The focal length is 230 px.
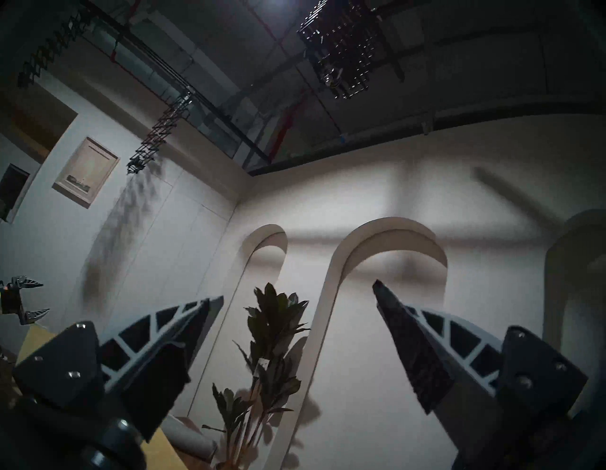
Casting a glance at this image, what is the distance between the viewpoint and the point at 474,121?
154.2 cm

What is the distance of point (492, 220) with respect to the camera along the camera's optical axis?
1165mm

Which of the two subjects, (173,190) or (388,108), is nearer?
(388,108)

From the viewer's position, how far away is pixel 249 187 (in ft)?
10.388

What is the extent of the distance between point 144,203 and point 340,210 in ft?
6.446

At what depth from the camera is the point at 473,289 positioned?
1.082 metres

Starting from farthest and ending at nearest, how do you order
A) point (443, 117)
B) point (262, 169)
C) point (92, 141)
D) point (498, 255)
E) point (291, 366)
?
point (262, 169) > point (92, 141) > point (443, 117) > point (291, 366) > point (498, 255)

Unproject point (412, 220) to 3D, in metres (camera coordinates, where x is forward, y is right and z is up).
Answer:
(1.499, 0.751, 0.099)

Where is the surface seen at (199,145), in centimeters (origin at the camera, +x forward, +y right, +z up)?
(266.8, -120.9, 108.4)

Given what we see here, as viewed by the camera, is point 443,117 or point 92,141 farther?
point 92,141

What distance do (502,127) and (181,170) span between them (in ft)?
9.852

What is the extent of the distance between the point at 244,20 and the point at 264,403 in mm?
2815

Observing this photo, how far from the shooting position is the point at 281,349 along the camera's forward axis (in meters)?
1.587

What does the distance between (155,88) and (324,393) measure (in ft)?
11.757

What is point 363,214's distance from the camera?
1766mm

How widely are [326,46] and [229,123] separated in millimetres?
1801

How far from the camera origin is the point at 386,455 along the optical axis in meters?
1.055

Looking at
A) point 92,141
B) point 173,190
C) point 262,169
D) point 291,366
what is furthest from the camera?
point 262,169

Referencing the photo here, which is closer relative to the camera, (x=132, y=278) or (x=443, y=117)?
(x=443, y=117)

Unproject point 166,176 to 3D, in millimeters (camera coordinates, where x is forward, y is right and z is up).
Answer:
(2394, -1456, 643)

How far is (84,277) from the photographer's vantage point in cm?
180.3

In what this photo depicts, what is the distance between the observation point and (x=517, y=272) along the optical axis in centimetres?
97.4

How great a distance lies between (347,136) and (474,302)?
1882 mm
